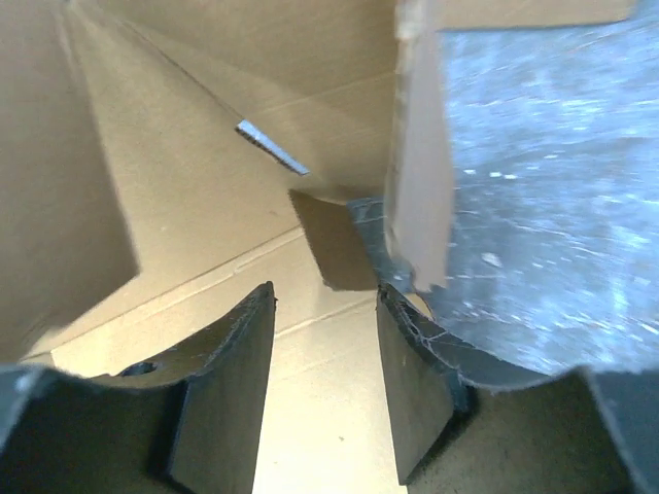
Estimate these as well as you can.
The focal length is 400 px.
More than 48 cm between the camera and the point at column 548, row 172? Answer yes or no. no
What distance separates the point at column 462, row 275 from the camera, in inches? approximately 8.5 in
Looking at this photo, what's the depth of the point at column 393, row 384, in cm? approximately 11.3 cm
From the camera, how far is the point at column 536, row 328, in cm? approximately 19.9 cm
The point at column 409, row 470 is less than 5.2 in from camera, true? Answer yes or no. yes
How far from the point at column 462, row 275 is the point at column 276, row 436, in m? approximately 0.143 m
